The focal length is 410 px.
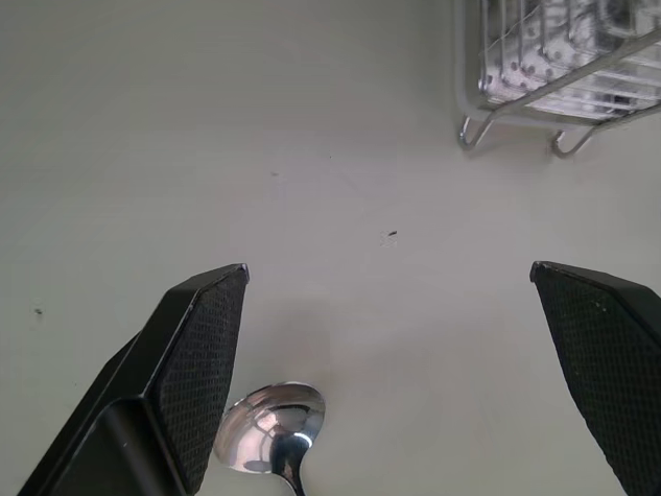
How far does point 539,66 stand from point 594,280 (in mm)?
132

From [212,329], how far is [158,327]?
13 mm

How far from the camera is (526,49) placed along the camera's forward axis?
0.174 meters

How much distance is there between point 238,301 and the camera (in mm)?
98

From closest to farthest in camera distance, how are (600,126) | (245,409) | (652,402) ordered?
(652,402) → (245,409) → (600,126)

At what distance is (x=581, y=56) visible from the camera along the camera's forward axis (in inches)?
6.61

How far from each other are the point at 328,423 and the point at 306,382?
0.061 feet

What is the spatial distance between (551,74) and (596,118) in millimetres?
48

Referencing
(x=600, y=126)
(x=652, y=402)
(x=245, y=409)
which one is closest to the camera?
(x=652, y=402)

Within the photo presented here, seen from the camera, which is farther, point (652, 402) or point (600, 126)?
point (600, 126)

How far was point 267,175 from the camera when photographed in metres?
0.165

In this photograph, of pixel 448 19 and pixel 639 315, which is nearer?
pixel 639 315

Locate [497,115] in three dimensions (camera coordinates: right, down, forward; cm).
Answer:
(7.8, -6.2, 19.2)

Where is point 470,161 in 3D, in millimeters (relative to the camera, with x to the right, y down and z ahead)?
(69, -43, 204)

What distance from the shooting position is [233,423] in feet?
0.480

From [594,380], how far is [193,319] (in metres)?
0.076

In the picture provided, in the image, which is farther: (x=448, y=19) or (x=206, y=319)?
(x=448, y=19)

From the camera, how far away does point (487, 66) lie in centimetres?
18.1

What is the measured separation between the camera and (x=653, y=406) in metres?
0.065

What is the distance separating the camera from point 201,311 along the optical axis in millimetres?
74

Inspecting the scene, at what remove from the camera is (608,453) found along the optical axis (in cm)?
7.4

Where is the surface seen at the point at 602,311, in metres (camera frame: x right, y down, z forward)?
(0.051, 0.012, 0.077)

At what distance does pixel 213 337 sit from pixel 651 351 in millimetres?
75
